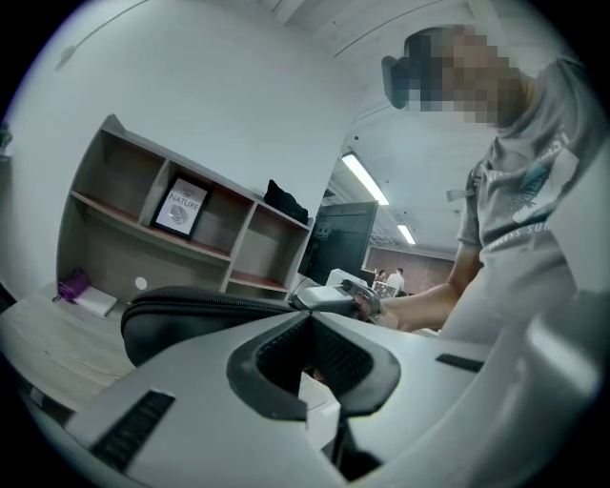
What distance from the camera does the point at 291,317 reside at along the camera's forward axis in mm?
99

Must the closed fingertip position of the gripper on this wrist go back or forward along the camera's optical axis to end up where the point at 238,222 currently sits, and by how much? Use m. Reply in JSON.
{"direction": "forward", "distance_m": 0.437}

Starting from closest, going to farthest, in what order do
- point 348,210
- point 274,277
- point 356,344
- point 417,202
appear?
point 356,344 < point 274,277 < point 348,210 < point 417,202

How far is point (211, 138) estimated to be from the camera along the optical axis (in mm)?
426

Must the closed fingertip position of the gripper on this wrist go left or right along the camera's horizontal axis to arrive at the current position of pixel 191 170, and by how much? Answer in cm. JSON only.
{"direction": "left", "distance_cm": 35.3}

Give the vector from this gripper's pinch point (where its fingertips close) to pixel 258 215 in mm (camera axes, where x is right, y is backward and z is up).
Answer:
(-216, -483, 171)

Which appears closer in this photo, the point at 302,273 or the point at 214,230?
the point at 214,230

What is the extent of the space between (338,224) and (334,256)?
10.55 inches

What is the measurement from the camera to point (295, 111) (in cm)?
61.1

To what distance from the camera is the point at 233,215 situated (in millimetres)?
533

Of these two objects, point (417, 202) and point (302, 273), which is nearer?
point (302, 273)

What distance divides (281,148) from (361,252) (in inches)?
30.07

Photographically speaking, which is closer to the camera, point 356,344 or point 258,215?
point 356,344

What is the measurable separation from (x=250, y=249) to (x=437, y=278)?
5.17m

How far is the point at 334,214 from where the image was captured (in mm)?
1223

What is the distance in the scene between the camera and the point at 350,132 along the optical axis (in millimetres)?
1630

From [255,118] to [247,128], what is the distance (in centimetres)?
7.0

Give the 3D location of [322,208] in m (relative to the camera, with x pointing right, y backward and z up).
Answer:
(0.147, -1.375, 0.343)

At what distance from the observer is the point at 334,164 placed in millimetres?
822

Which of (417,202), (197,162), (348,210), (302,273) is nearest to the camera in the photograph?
(197,162)

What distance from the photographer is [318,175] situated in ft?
2.50

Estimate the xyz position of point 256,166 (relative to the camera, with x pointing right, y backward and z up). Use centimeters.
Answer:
(-21.7, -55.6, 33.1)

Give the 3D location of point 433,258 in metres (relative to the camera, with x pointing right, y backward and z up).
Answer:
(3.967, -3.696, -0.488)

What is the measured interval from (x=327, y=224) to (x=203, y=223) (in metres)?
0.88

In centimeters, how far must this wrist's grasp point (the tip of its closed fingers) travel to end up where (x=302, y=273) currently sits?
116.0

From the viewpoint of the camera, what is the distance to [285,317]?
98 mm

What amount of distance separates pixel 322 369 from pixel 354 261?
2.958 feet
